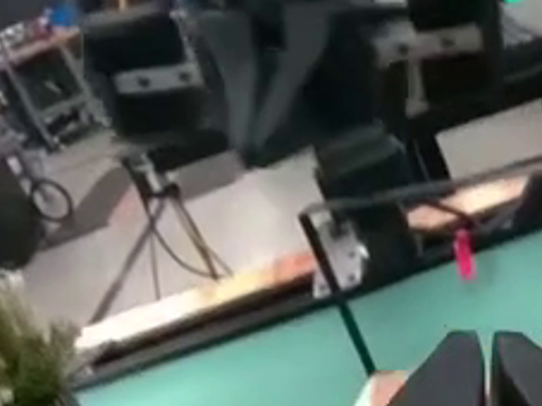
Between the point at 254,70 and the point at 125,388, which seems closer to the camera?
the point at 254,70

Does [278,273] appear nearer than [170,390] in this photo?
No

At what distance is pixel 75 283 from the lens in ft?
13.174

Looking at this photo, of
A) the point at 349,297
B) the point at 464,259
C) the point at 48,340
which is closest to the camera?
the point at 48,340

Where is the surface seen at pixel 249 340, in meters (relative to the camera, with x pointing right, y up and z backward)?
(-0.019, -0.137, -0.784)

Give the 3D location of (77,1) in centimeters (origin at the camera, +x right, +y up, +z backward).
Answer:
(-26.9, 28.8, -118.7)

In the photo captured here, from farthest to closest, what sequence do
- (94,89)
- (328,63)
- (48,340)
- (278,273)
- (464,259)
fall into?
(278,273), (464,259), (48,340), (94,89), (328,63)

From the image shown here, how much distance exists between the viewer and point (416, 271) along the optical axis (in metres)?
0.757

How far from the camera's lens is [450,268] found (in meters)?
0.736

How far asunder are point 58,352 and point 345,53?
1.178 ft

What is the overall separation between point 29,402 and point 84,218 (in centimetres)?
456.6

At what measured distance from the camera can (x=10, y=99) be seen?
18.274 ft

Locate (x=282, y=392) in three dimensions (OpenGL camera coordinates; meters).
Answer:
(0.012, -0.163, -0.669)

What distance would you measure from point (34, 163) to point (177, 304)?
4935mm

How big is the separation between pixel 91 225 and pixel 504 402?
4864 mm

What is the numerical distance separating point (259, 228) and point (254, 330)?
108.46 inches

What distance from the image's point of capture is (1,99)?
5438 millimetres

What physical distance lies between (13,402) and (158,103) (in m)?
0.265

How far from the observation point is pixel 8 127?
18.308ft

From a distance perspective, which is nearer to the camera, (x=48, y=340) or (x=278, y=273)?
(x=48, y=340)

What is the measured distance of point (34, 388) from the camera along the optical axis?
0.556 meters

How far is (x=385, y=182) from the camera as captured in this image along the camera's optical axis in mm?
713

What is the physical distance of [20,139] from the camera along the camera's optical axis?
18.235 feet
